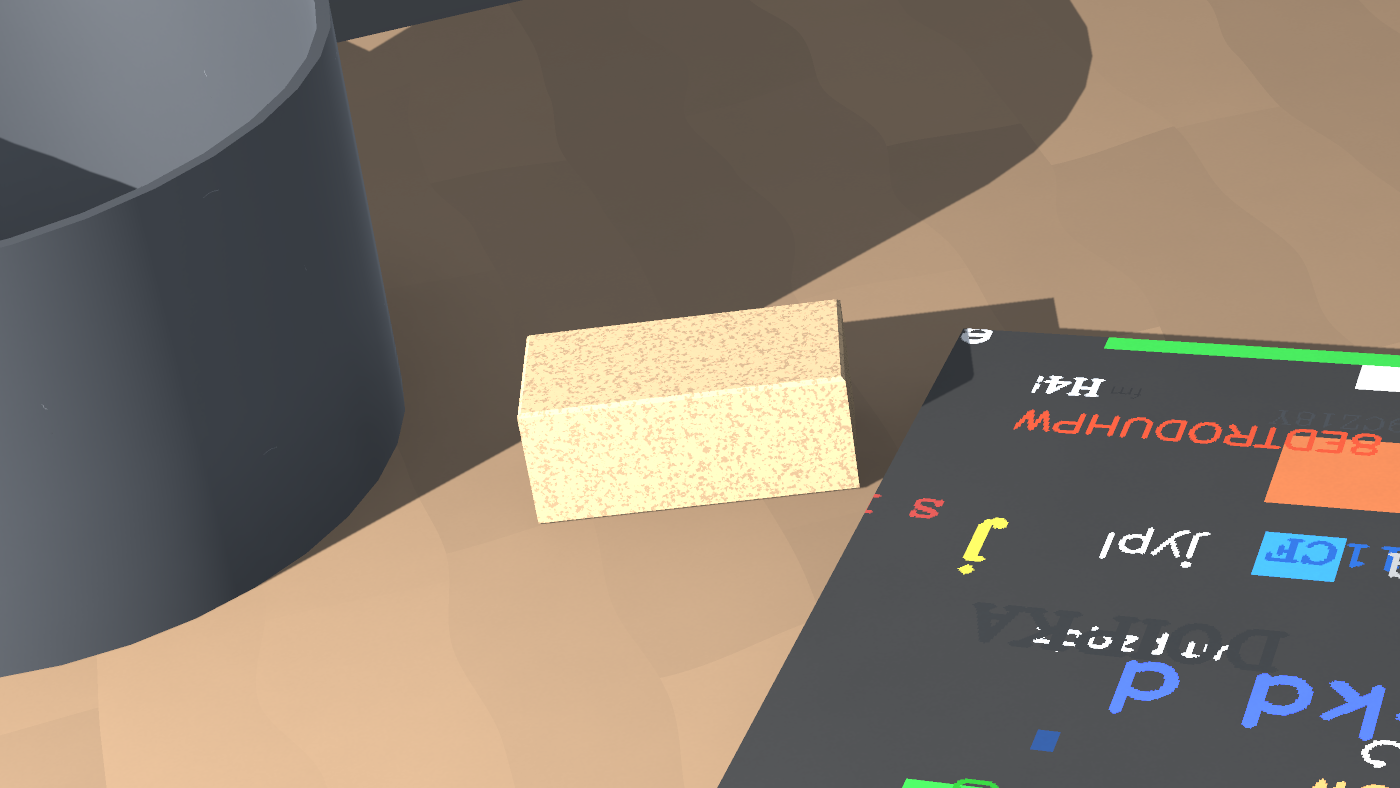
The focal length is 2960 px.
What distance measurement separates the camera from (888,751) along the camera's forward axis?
1.713 ft

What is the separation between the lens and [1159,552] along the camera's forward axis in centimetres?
56.2

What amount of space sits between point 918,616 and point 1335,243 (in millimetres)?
176

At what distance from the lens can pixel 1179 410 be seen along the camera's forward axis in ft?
1.98

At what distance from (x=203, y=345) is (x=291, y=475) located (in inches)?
1.63

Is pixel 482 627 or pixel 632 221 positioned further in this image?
pixel 632 221

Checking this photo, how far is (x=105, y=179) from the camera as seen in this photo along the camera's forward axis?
72.4cm

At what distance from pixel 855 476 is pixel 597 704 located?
3.25 inches

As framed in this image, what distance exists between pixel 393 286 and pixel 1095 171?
6.83 inches

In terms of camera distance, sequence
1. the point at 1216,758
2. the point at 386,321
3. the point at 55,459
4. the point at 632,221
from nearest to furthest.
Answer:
the point at 1216,758 < the point at 55,459 < the point at 386,321 < the point at 632,221

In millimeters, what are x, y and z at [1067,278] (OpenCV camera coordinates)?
(84, -26, 679)

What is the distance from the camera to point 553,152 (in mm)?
772

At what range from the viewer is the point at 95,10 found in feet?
2.30

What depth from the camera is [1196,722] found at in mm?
517

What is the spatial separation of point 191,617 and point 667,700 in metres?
0.11

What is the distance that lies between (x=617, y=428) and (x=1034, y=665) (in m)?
0.11

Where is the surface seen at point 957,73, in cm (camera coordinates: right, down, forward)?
(6.8, -8.4, 77.8)

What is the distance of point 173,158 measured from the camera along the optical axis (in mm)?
717

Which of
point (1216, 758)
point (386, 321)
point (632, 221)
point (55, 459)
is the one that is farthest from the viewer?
point (632, 221)

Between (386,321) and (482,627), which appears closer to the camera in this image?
(482,627)

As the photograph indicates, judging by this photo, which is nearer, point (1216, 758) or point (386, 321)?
point (1216, 758)

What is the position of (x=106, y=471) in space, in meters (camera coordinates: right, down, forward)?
(-0.117, 0.015, 0.585)

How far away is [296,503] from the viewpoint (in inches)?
24.36
